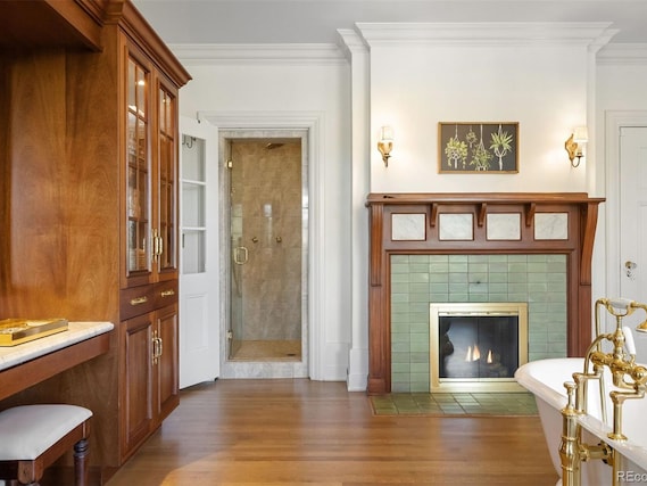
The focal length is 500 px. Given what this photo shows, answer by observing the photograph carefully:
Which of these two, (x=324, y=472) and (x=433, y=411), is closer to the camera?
(x=324, y=472)

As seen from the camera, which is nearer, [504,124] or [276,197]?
[504,124]

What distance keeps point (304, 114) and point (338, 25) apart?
75 centimetres

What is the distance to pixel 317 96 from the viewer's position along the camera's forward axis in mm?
4188

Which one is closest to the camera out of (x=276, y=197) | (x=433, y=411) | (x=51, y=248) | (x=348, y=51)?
(x=51, y=248)

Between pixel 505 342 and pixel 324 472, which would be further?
pixel 505 342

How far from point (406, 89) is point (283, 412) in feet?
8.35

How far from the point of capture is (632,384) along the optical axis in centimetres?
148

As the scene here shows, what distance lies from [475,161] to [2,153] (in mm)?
3073

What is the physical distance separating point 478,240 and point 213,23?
2565mm

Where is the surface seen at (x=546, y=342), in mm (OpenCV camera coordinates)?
(1699, 754, 3797)

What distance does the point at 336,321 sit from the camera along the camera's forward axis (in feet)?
13.8

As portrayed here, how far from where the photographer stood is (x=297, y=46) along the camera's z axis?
408cm

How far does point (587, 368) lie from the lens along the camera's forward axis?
1.63m

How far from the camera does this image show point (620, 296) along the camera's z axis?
162 inches

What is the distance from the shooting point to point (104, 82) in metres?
2.27

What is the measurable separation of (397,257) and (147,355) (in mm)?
1968

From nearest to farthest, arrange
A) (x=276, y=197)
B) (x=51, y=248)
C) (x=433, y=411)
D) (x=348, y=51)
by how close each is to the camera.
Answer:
(x=51, y=248) < (x=433, y=411) < (x=348, y=51) < (x=276, y=197)

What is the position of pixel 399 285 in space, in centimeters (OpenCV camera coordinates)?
(58, 32, 380)

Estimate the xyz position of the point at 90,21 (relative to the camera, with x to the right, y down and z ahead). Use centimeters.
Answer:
(-102, -97, 218)

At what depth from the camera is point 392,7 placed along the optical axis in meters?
3.53

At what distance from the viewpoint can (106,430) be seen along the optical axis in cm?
225

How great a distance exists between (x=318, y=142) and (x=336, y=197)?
478 mm
